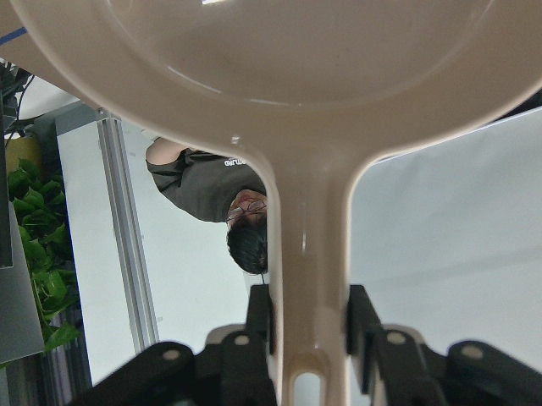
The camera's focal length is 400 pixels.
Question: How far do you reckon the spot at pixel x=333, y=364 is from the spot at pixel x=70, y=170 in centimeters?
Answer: 229.6 cm

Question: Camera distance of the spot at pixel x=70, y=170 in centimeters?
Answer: 212.2 cm

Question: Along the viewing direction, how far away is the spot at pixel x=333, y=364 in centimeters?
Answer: 13.8 cm

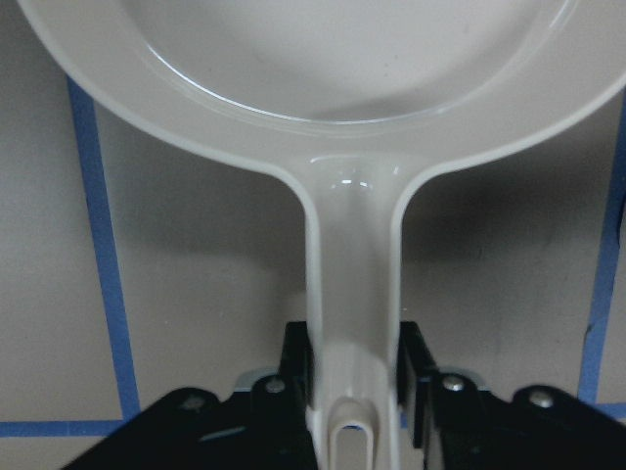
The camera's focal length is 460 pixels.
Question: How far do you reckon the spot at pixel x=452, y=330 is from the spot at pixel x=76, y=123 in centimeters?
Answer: 19.8 cm

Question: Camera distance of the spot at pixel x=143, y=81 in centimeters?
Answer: 16.8 cm

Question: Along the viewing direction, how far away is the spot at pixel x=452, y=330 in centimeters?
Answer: 22.7 cm

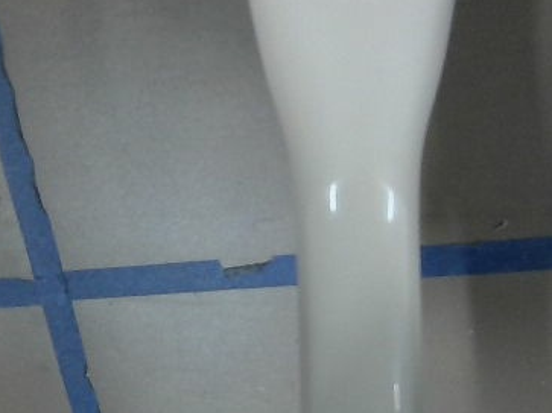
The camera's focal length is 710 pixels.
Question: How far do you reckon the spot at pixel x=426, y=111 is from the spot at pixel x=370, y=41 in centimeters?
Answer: 1.6 cm

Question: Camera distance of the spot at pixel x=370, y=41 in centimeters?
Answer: 12.0 cm

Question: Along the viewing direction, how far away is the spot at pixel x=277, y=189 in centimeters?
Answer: 19.8 cm

